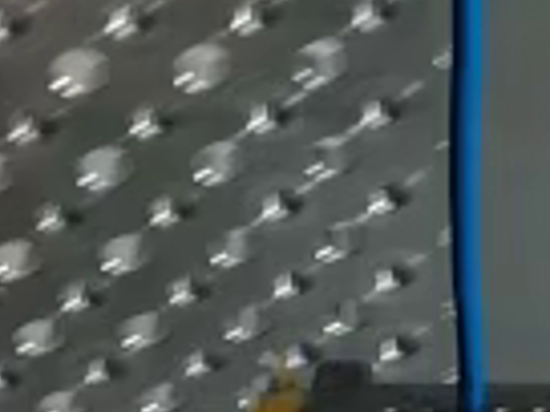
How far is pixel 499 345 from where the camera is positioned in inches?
9.90

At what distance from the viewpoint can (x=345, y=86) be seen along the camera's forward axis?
0.21 metres

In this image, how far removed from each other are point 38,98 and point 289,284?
0.06 m

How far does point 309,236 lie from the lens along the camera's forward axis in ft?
0.77

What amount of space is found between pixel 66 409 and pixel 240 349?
0.04 metres

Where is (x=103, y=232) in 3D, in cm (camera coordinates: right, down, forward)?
(-3.1, 0.5, 23.4)

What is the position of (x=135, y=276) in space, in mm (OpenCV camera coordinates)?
(-26, 14, 241)

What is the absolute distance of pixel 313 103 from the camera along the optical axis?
0.709ft

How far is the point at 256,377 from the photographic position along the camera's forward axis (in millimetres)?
258

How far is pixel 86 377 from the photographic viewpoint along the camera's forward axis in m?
0.26

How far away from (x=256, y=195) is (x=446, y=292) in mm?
44

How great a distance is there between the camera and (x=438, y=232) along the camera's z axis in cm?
23.3

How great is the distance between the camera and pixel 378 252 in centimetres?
23.6

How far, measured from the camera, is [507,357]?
0.25 m

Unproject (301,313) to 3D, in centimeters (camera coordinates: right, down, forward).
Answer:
(0.5, 2.1, 24.6)
